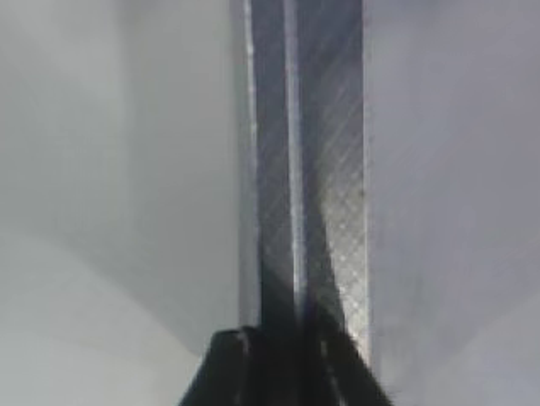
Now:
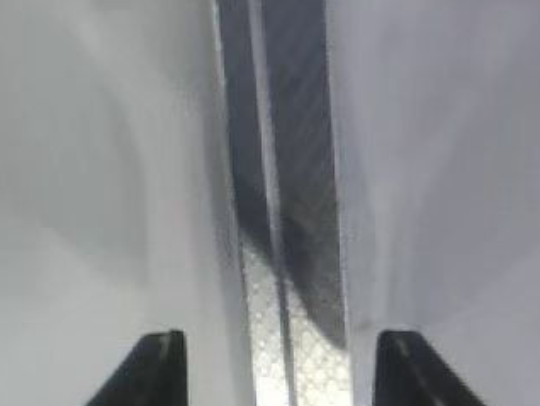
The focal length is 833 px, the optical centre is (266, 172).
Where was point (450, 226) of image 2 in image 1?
[490, 228]
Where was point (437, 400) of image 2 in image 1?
on the gripper
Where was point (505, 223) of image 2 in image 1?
out of view
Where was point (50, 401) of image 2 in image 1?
out of view
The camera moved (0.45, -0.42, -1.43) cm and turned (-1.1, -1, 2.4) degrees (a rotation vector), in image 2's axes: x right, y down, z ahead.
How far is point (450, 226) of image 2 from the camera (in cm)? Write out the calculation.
Same point in image 1: (490, 228)
Lens distortion: small
Without the rotation = (490, 228) rotated by (1.1, 1, -2.4) degrees = (507, 202)
Disparity in x = 507 − 450 = 57 px
Pixels from centre = 507 − 266 = 241 px
Depth = (focal length × move right − pixels from centre × move ahead) / disparity = (833 × 0.45 − 241 × (-1.43)) / 57 = (374.85 − (-344.63)) / 57 = 719.48 / 57 = 12.6 cm
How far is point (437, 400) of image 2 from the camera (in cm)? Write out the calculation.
Same point in image 1: it moves with the camera, so can't triangulate
Depth by eye ≈ 9.5 cm
